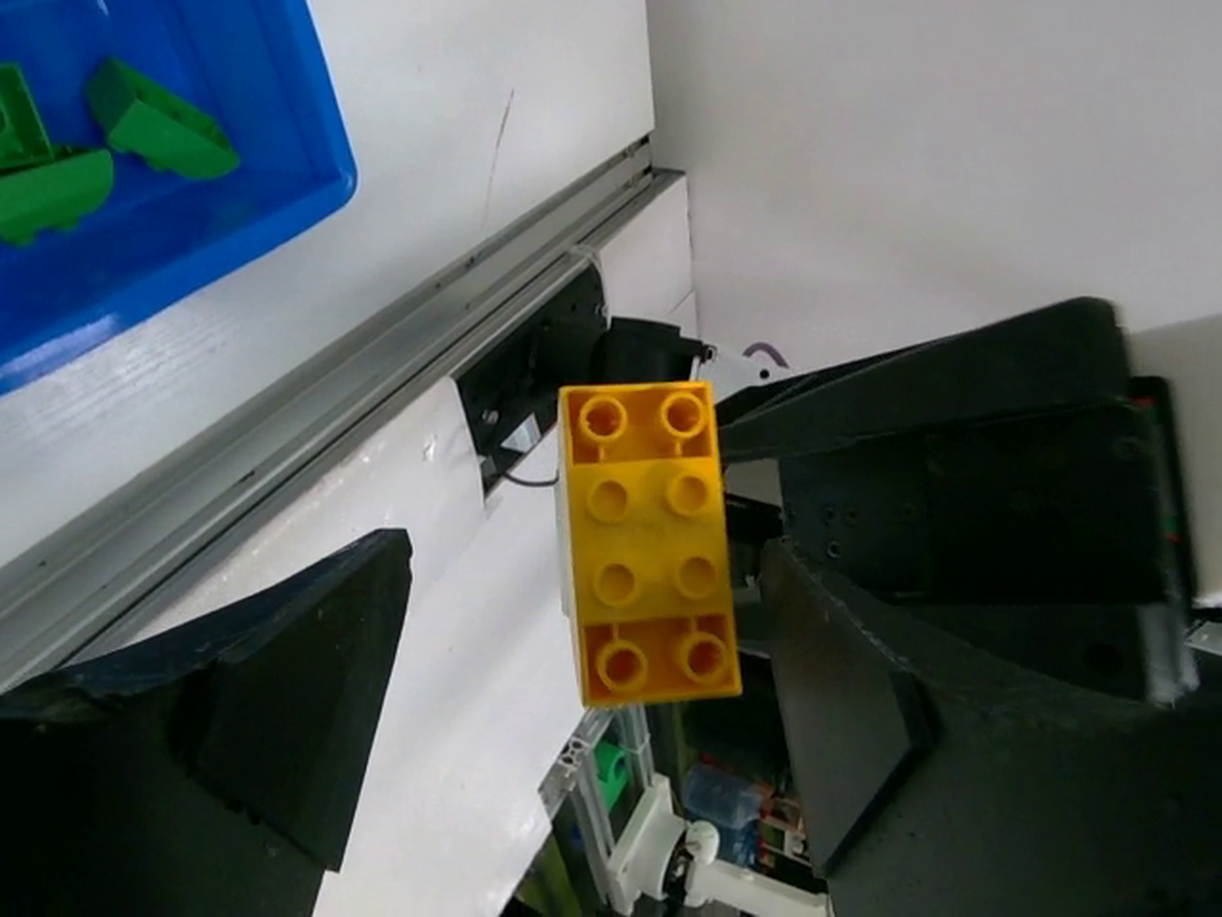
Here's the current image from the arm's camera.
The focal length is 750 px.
true length of the yellow brick (centimeters) = 6
the yellow brick measured width (centimeters) = 3
